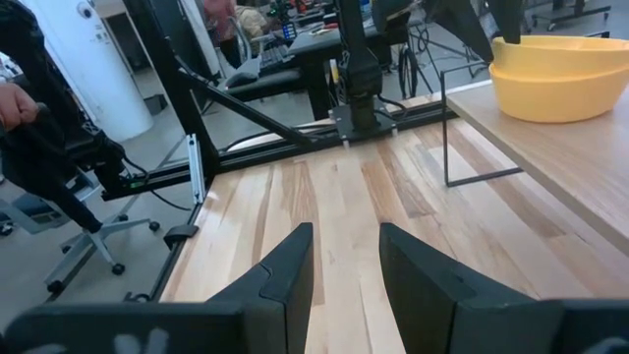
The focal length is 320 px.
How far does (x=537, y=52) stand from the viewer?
10.97 inches

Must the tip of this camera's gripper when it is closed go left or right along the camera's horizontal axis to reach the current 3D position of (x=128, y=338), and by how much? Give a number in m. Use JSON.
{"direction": "left", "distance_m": 0.032}

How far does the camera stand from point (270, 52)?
1457 mm

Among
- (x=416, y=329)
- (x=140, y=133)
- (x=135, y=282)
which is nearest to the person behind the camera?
(x=416, y=329)

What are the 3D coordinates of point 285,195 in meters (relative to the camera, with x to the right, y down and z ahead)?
(-0.056, 0.029, 0.593)

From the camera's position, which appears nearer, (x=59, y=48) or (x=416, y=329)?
(x=416, y=329)

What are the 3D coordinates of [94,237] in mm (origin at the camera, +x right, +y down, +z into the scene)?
(-1301, 342, 1863)

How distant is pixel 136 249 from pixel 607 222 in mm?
2356

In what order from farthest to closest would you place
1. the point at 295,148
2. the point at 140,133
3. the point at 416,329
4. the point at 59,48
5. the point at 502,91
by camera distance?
the point at 140,133, the point at 59,48, the point at 295,148, the point at 502,91, the point at 416,329

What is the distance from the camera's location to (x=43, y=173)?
1.564 m

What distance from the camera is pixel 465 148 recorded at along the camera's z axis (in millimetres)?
577

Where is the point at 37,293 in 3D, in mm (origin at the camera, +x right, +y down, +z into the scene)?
(-1684, 691, 1916)

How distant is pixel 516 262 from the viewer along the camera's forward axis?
0.355 meters

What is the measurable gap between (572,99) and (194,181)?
61.7 cm

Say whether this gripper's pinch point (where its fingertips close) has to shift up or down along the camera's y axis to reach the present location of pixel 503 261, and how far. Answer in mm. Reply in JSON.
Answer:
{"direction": "down", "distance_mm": 74}

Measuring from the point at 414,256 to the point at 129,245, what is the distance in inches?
96.42

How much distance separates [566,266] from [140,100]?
4.579 metres

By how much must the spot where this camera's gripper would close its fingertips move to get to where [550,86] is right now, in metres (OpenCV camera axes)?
(0.198, -0.101, 0.171)

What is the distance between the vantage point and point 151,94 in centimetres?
489.7

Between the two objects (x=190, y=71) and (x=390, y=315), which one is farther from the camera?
(x=190, y=71)

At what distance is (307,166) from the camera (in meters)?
0.668

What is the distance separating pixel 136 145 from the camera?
3.988 meters

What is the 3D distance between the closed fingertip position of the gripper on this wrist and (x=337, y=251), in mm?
337

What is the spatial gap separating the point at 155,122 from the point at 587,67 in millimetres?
5199

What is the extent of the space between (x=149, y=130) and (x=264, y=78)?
151.35 inches

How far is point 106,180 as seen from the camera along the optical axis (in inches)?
28.99

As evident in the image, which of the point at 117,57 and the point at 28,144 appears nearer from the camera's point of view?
the point at 28,144
